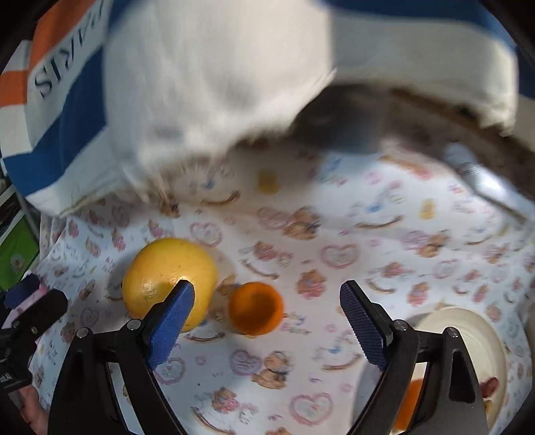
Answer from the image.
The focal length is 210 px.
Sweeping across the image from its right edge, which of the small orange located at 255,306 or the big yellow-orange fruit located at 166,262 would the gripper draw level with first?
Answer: The small orange
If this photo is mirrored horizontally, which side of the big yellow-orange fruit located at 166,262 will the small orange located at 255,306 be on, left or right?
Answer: Left
